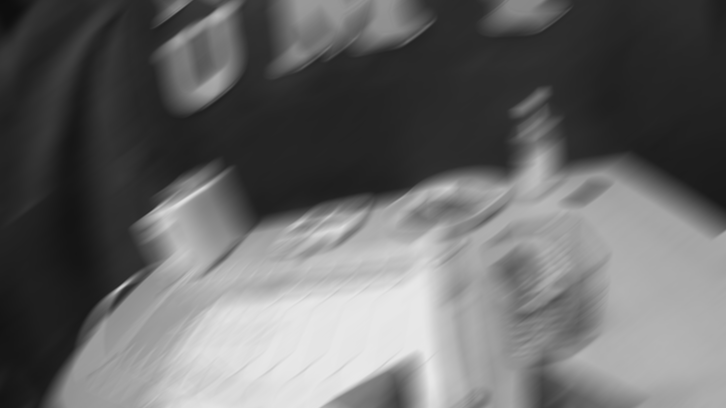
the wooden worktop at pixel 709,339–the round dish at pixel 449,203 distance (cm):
45.8
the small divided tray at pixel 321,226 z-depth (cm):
65.5
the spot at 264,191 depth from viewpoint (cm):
87.4
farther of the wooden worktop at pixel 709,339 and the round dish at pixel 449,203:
round dish
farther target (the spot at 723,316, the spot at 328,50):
spot at 328,50
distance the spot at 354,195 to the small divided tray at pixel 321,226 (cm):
18.3
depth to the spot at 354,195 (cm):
81.4
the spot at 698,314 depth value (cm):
19.6
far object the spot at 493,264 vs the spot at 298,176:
spot at 298,176
